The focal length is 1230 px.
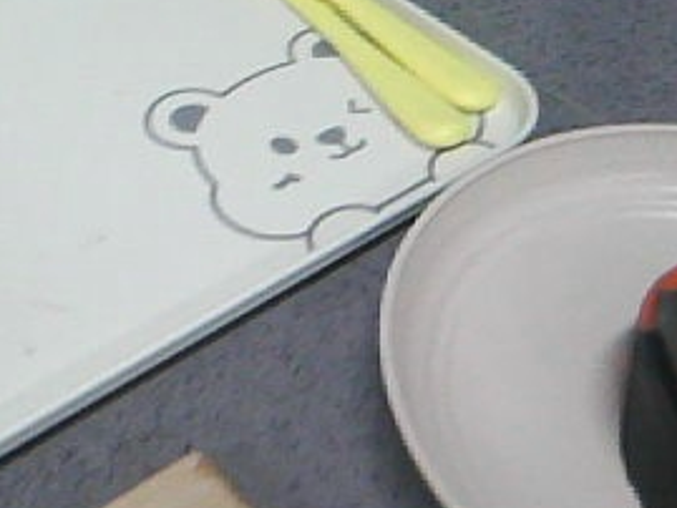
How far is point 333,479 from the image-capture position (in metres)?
0.353

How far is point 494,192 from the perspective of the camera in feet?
1.325

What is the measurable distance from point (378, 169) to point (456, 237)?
53mm

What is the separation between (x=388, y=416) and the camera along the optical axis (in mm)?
367

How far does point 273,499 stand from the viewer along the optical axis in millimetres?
348

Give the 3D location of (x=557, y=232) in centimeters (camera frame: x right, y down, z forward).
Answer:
(7.1, -0.7, 40.9)

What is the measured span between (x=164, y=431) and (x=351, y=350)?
62 mm

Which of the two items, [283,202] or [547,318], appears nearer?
[547,318]

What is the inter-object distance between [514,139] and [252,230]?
0.322 ft

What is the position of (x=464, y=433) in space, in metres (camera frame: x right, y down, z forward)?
(0.035, 0.049, 0.355)

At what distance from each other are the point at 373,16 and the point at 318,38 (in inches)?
0.96

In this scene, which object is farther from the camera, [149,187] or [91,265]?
[149,187]

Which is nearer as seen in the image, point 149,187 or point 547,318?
point 547,318

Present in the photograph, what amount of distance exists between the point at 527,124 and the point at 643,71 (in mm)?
74

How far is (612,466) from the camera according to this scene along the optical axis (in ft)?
1.156

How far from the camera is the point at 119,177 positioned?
431 mm

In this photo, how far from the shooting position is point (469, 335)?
381mm

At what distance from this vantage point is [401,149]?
1.458ft

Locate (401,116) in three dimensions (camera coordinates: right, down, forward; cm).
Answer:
(2.3, -5.0, 44.9)

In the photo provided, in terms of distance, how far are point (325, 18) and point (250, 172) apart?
92mm

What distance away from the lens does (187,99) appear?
462 mm
